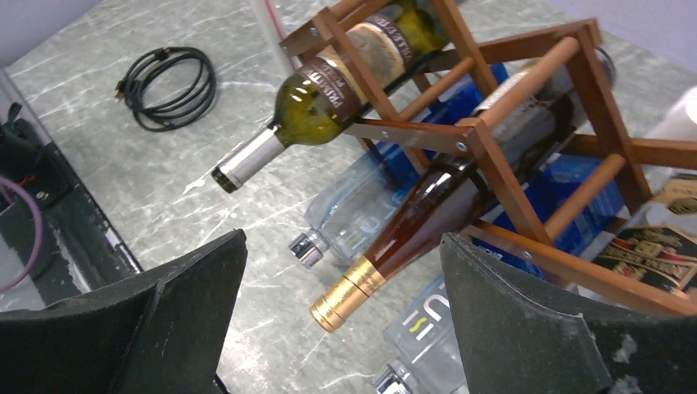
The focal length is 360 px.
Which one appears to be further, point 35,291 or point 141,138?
point 141,138

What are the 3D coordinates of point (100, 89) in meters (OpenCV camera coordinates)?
(-0.444, -0.185, 0.617)

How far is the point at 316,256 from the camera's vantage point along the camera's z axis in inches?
14.53

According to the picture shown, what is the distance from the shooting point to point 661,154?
10.35 inches

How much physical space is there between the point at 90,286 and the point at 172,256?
115mm

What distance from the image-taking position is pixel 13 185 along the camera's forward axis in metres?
0.523

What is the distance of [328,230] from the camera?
1.163ft

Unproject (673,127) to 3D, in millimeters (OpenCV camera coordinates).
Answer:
(265, -56, 293)

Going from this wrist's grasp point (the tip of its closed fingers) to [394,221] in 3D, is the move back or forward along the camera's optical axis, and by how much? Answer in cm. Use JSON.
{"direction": "forward", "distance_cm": 14.4}

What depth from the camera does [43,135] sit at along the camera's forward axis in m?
0.590

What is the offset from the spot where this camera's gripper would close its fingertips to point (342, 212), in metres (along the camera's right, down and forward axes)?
(-0.007, -0.002, 0.207)

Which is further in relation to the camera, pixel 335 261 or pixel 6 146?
pixel 6 146

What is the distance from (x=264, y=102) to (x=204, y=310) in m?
0.491

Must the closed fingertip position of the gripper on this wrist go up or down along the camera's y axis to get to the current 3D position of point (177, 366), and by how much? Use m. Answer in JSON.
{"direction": "down", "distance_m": 0.027}

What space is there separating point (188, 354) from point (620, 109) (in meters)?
0.569

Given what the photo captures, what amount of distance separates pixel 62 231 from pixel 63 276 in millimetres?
71

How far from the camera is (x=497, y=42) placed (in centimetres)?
31.4

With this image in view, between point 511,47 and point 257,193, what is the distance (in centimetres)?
35.2

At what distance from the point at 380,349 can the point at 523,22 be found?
0.521 meters

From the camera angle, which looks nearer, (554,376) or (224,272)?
(554,376)

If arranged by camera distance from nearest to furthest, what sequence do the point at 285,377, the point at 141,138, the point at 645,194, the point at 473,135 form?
the point at 473,135 < the point at 645,194 < the point at 285,377 < the point at 141,138

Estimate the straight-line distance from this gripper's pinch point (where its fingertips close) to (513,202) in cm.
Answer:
15.2

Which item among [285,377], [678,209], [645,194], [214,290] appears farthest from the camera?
[285,377]

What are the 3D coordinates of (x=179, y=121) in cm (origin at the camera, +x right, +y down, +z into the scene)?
(-27.7, -11.6, 56.0)

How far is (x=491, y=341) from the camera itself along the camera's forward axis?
3.64 inches

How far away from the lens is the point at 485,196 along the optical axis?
29.2 cm

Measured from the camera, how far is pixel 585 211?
32.8 cm
